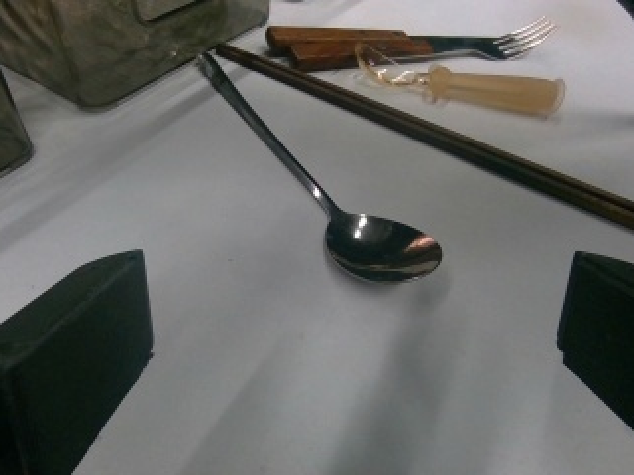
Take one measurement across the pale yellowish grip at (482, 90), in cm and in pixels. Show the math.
Physical size ≈ 8.0 cm
Endpoints: (429, 84), (561, 99)
Apparent size = √((561 − 429)² + (99 − 84)²) = 133 px
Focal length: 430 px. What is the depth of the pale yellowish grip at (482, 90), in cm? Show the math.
Distance = focal length × physical size ÷ apparent size = 430 × 8.0 ÷ 133 = 25.9 cm
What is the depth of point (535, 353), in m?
0.157
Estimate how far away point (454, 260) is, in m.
0.180
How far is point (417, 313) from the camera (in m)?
0.160
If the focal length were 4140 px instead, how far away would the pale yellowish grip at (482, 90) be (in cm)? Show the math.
Distance = focal length × physical size ÷ apparent size = 4140 × 8.0 ÷ 133 = 249.0 cm
